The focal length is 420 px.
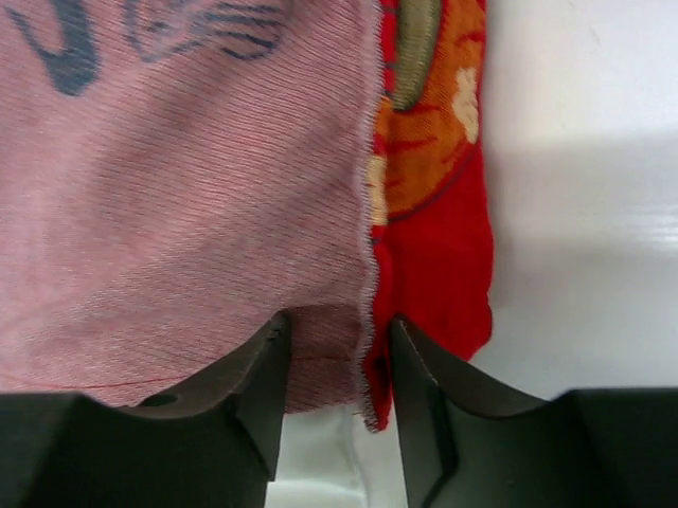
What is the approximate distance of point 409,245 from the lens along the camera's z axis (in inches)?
6.03

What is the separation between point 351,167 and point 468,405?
0.097 meters

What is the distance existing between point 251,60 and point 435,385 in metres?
0.123

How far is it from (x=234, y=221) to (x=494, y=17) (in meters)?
0.164

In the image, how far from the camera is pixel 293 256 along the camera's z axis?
0.147 metres

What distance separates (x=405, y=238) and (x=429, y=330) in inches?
1.42

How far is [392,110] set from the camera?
0.148 m

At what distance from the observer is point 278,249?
0.148 meters

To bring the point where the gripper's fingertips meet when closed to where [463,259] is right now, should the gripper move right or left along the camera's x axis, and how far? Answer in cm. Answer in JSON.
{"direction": "right", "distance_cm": 5.0}

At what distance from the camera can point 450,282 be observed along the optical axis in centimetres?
16.2

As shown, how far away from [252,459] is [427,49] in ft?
0.494

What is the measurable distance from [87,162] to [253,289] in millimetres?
78

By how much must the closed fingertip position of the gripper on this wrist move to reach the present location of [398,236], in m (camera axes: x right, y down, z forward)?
(0.022, -0.030, 0.003)

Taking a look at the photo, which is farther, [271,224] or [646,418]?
[271,224]

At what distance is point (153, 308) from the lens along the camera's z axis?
0.154 meters

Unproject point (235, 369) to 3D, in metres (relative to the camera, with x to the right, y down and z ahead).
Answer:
(-0.024, 0.025, 0.091)

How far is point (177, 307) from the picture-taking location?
15.3 cm

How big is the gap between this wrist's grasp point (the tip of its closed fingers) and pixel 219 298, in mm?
44

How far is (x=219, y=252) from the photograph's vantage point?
14.9 cm

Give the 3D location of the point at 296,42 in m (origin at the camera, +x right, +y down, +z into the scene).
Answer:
(-0.016, -0.074, 0.143)

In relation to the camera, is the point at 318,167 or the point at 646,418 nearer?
the point at 646,418

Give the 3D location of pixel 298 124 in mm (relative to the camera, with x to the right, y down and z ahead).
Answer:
(-16, -46, 143)

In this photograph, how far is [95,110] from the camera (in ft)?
0.495
